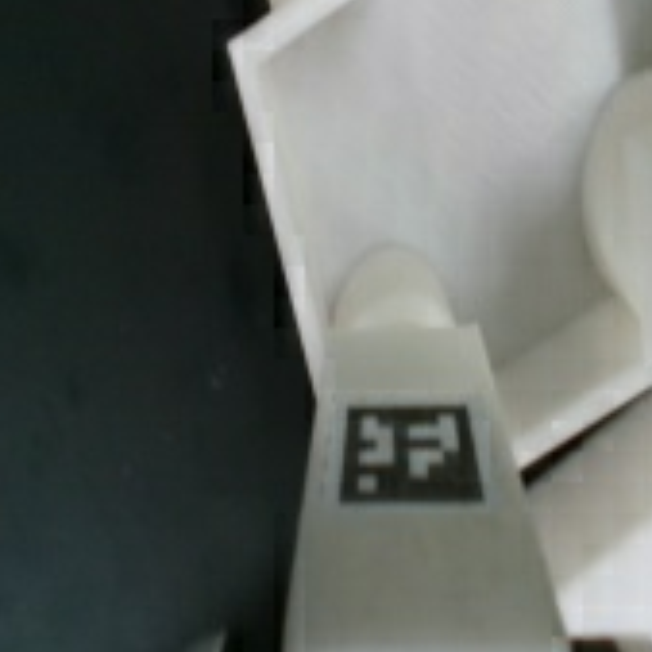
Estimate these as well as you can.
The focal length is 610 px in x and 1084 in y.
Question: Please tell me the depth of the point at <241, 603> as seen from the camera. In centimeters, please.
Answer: 17.2 centimeters.

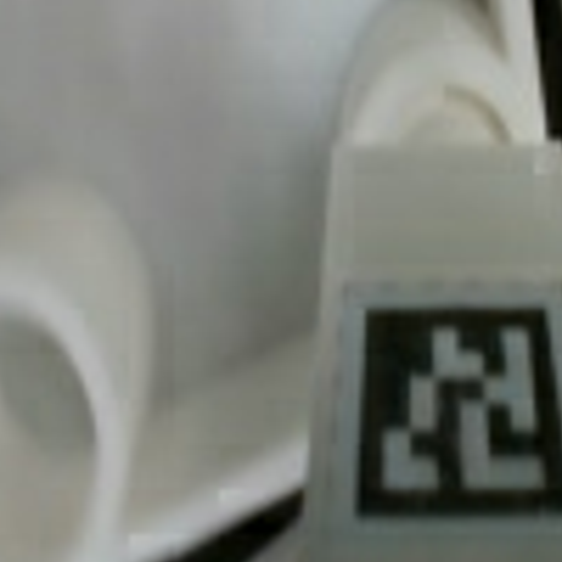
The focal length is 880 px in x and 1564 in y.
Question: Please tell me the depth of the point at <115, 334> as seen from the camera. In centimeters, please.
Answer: 14.9 centimeters.

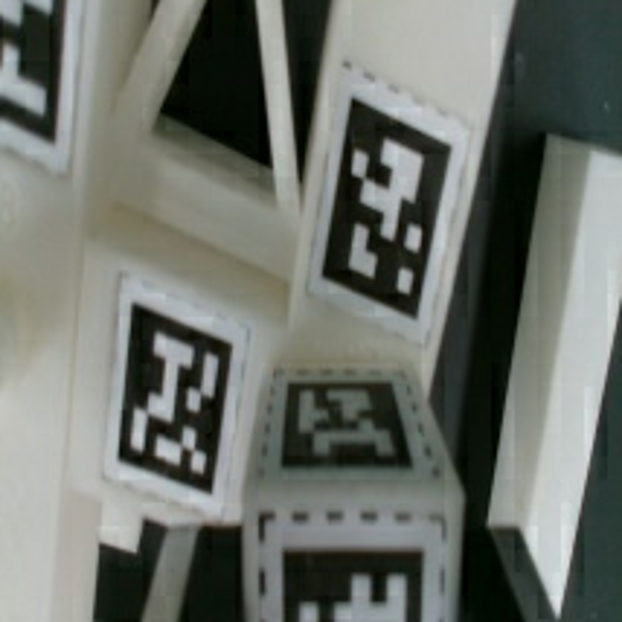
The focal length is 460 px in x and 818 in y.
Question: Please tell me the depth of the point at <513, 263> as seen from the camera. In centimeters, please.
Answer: 19.3 centimeters.

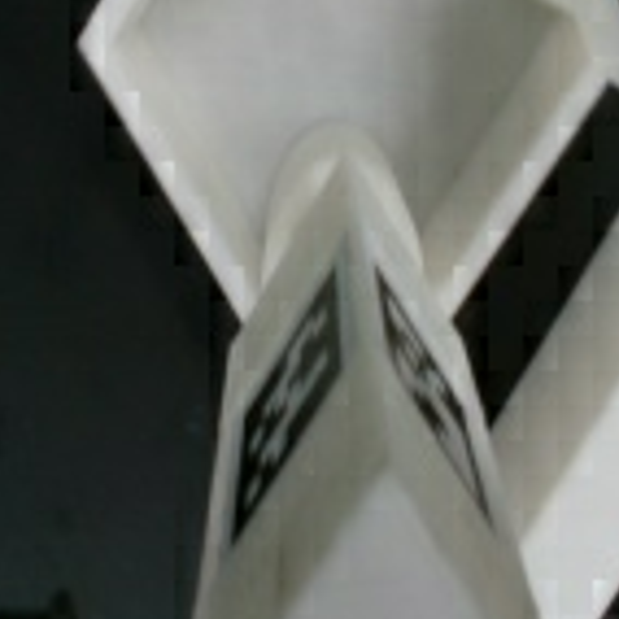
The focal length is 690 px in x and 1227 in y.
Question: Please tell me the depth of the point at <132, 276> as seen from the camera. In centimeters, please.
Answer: 16.3 centimeters.

